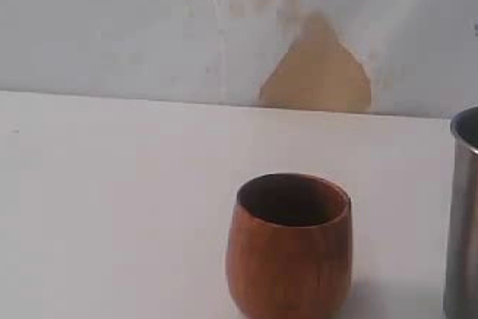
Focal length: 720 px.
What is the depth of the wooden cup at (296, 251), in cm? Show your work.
True span ≈ 6.9 cm
Endpoints: (228, 245), (351, 256)
Apparent span = sqrt((351 - 228)^2 + (256 - 245)^2) = 123 px
Depth = focal length * true span / apparent span = 720 * 6.9 / 123 = 40.4 cm
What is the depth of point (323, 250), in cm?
38.0
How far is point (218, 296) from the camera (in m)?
0.441
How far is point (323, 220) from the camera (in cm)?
42.0
